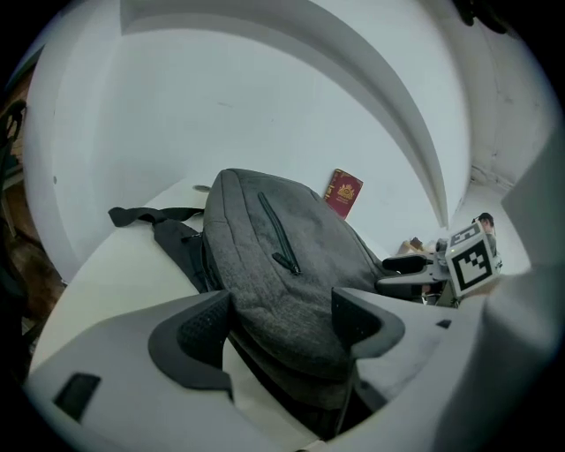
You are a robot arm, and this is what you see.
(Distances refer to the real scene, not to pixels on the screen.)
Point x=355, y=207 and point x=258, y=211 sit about 0.789 m from each other.
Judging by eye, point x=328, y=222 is 0.183 m from the camera.
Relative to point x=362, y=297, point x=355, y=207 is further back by 0.699 m.
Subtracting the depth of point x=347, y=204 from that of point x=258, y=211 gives -0.502 m.
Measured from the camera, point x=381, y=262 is 0.252 m away.
